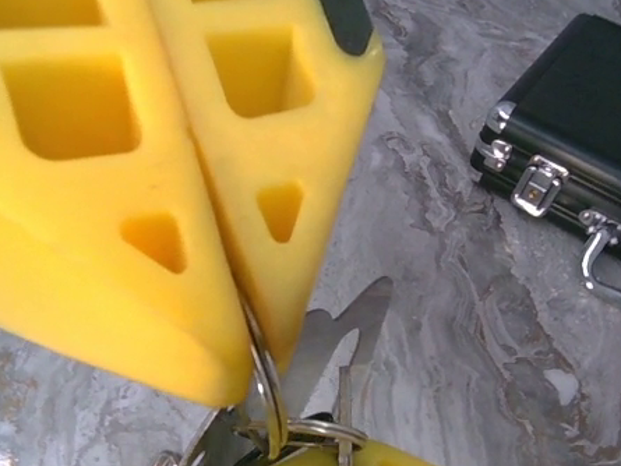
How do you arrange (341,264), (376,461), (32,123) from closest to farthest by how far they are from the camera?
(32,123) → (376,461) → (341,264)

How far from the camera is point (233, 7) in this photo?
0.204ft

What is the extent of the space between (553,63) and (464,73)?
0.11 m

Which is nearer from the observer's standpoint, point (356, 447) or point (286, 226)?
point (286, 226)

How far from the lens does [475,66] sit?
509 millimetres

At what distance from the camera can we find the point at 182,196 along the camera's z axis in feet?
0.17

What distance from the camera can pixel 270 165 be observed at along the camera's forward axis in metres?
0.06

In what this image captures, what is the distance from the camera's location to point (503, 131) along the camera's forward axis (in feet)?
1.15

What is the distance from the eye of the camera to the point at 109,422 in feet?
0.83

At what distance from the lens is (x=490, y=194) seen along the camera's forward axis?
38.9 centimetres

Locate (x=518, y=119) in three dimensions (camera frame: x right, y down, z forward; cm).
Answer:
(13.3, -7.2, 34.5)

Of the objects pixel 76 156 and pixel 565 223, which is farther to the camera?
pixel 565 223

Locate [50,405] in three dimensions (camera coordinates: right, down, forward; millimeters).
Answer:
(-122, 81, 257)

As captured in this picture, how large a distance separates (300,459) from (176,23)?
0.06m

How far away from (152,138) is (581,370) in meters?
0.31

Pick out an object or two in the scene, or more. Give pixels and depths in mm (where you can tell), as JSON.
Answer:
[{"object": "flat silver keys", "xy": [345, 463], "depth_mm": 78}, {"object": "silver metal keyring", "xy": [310, 429]}]

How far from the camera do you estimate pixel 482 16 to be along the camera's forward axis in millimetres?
582

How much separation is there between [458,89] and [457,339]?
259mm
